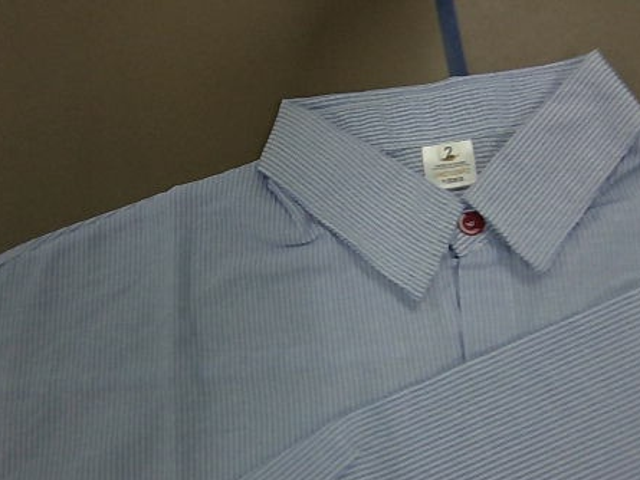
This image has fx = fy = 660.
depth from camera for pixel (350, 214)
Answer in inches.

approx. 13.0in

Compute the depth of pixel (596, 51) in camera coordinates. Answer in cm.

approx. 34.5cm

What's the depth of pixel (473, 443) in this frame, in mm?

approx. 290mm

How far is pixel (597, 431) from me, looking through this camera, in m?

approx. 0.283m

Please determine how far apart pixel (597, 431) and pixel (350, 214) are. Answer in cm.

approx. 14.9cm

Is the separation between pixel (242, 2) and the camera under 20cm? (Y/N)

N

